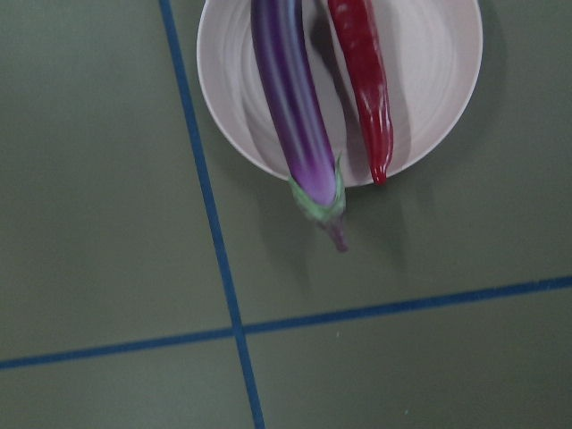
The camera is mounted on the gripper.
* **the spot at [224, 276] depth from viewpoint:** 0.387 m
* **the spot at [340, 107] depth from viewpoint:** 0.356 m
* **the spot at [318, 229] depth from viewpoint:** 0.367 m
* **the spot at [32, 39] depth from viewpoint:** 0.399 m
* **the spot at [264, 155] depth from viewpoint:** 0.358 m
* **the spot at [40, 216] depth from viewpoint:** 0.412 m
